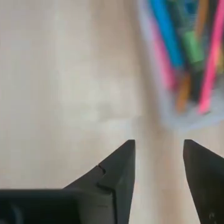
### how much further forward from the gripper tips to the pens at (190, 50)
About 133 millimeters along the axis.

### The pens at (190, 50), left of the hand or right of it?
I'm going with right.

